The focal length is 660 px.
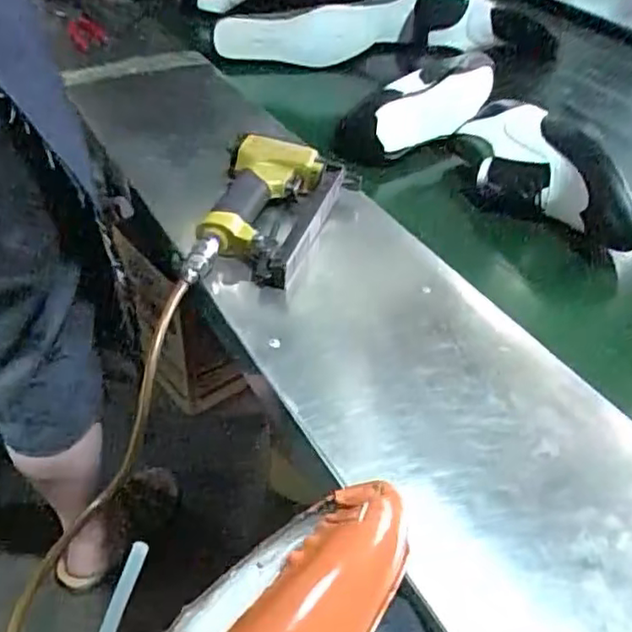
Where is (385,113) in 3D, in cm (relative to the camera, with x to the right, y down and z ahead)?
(8.9, -25.7, 84.5)

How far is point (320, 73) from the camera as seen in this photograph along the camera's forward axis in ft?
3.459

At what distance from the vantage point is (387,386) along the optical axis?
51.7cm

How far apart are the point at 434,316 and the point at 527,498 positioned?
186mm

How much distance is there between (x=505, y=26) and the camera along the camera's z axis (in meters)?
1.179

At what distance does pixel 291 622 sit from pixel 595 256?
0.632 m

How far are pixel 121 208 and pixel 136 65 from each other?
0.404 metres

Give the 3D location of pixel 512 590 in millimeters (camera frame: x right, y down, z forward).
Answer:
(119, 166, 402)

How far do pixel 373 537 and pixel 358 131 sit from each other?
2.240 ft

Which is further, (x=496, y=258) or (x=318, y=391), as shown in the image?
(x=496, y=258)

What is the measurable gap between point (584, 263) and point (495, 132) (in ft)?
0.650

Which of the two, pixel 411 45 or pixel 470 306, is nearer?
pixel 470 306

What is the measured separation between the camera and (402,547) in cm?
25.3

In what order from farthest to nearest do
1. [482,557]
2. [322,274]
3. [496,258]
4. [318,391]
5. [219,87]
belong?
[219,87]
[496,258]
[322,274]
[318,391]
[482,557]

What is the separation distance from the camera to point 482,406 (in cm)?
49.5

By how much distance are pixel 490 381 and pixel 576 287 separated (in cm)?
29.4

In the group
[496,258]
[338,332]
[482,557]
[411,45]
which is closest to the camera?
[482,557]

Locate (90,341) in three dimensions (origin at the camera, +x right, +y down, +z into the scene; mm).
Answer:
(-296, 34, 874)

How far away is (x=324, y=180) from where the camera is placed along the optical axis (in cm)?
69.6

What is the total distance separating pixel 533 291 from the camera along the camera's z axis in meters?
0.788

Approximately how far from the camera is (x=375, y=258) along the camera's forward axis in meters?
0.652

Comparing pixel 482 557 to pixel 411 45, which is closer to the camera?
pixel 482 557

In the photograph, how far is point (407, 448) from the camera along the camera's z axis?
47.1 cm
